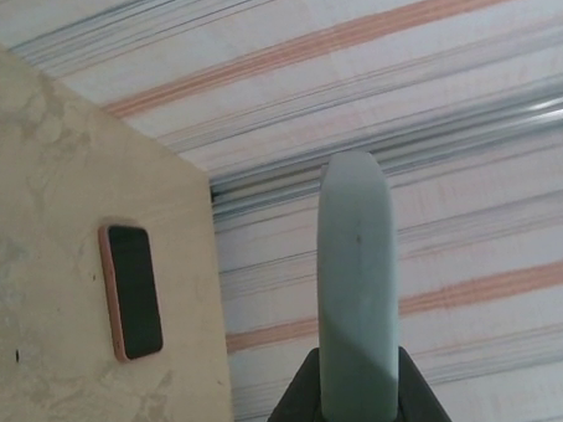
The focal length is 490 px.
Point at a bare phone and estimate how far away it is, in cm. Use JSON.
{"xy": [137, 334], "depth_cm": 52.2}
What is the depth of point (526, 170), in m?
0.767
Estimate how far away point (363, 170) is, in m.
0.080
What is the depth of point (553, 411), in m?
0.675
